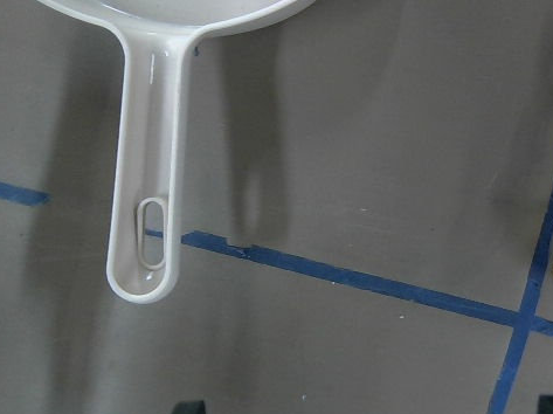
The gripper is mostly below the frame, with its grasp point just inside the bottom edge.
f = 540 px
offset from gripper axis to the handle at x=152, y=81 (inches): left by 3.6 and up by 4.3
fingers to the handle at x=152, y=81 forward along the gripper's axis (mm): 98
